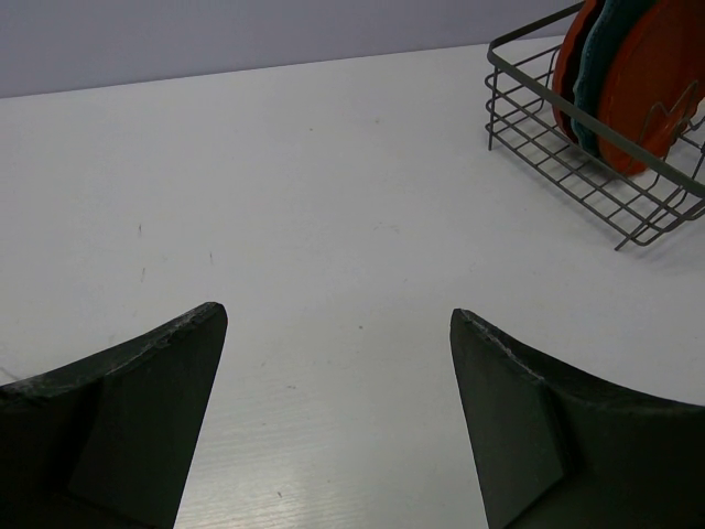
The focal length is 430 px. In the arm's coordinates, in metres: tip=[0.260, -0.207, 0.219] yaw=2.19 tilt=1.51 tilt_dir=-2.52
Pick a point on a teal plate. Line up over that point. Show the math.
Teal plate: pixel (620, 15)
Going straight down, the gripper lands at: (334, 456)
Offset right in the image ≈ 0.237 m
Offset up in the image ≈ 0.324 m
Image right, in the arm's axes = (cos(yaw), sin(yaw)) = (cos(2.19), sin(2.19)) = (-0.580, 0.814)
Image up, in the arm's axes = (-sin(yaw), cos(yaw)) = (-0.814, -0.580)
Move = offset right · image right + offset up · image up = 0.237 · (-0.580, 0.814) + 0.324 · (-0.814, -0.580) = (-0.401, 0.005) m
Goal = tip + move = (0.260, -0.207) + (-0.401, 0.005) = (-0.141, -0.202) m
Length of the move = √((-0.401)² + 0.005²) = 0.401 m
Already lined up (within 0.02 m)? 0.401 ≥ 0.02, so no
